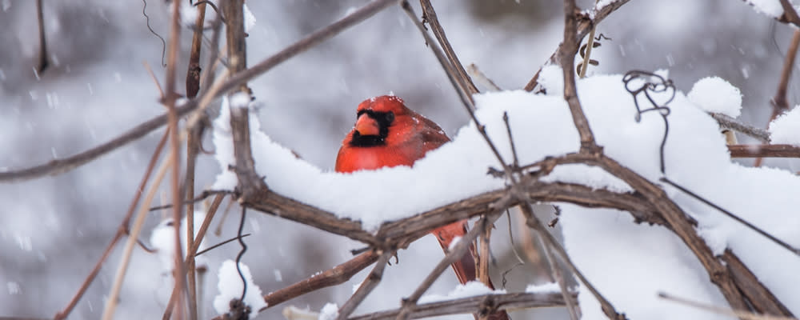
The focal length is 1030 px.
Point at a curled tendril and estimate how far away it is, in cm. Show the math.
Position in the image: (647, 90)
Edge pixels: (640, 70), (665, 172)
Size in the image = sqrt((665 - 640)**2 + (172 - 70)**2) = 105 px
True size ~ 7.1 cm
Depth = focal length * true size / size in the image = 1030 * 7.1 / 105 = 69.6 cm
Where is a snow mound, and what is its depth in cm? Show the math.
Position in the image: (717, 96)
Edge pixels: (692, 87), (741, 105)
Size in the image = sqrt((741 - 692)**2 + (105 - 87)**2) = 52 px
True size ~ 4.5 cm
Depth = focal length * true size / size in the image = 1030 * 4.5 / 52 = 89.1 cm
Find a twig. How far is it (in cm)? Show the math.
Position in the image: (321, 279)
Edge pixels: (260, 310), (377, 257)
Size in the image = sqrt((377 - 260)**2 + (310 - 257)**2) = 128 px
True size ~ 10.1 cm
Depth = focal length * true size / size in the image = 1030 * 10.1 / 128 = 81.3 cm
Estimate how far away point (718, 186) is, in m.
0.68
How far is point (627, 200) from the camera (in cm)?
65.6
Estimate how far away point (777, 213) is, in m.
0.69
